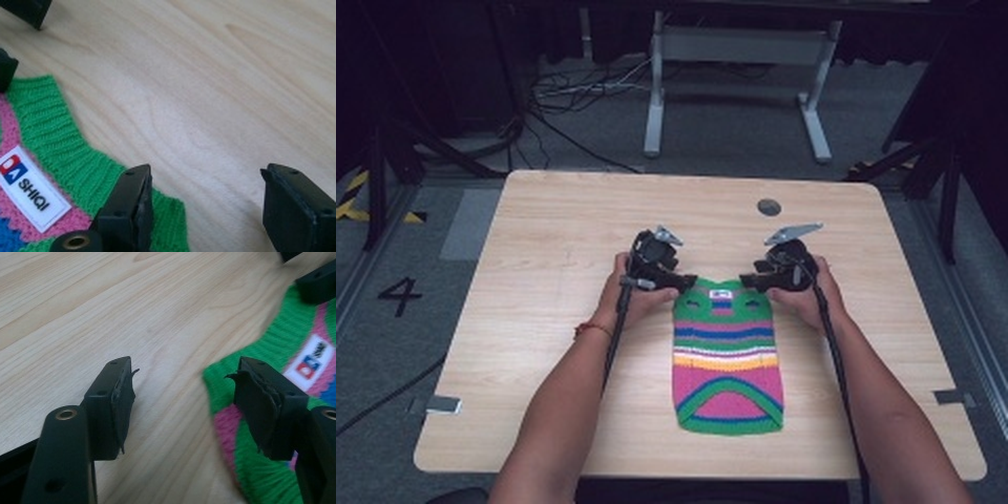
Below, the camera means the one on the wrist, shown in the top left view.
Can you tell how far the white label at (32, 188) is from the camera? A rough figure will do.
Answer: 12cm
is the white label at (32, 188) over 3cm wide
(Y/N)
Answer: N
